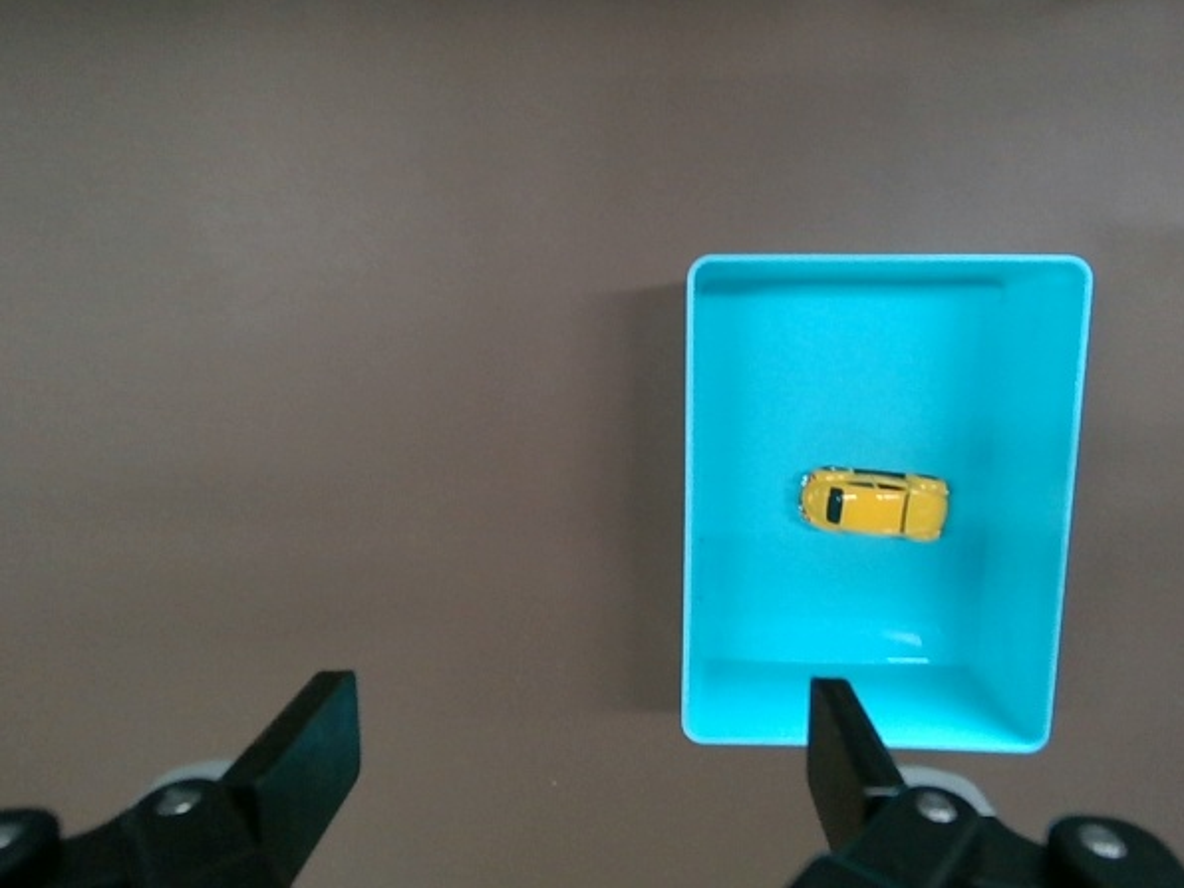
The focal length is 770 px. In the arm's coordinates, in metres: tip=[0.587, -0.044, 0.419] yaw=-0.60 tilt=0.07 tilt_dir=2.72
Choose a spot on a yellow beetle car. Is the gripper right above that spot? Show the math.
Yellow beetle car: at (841, 499)
Going straight down, the gripper lands at: (660, 421)
Offset right in the image: about 0.130 m
Offset up in the image: about -0.052 m
Image right, in the arm's axes = (cos(yaw), sin(yaw)) = (cos(-0.60), sin(-0.60)) = (0.825, -0.565)
Image up, in the arm's axes = (-sin(yaw), cos(yaw)) = (0.565, 0.825)
Move = offset right * image right + offset up * image up = 0.130 * (0.825, -0.565) + (-0.052) * (0.565, 0.825) = (0.078, -0.116) m
Target = tip + move = (0.587, -0.044) + (0.078, -0.116) = (0.665, -0.160) m
Length of the move = sqrt(0.078^2 + (-0.116)^2) = 0.140 m
Lined up (within 0.02 m)? 0.140 >= 0.02, so no
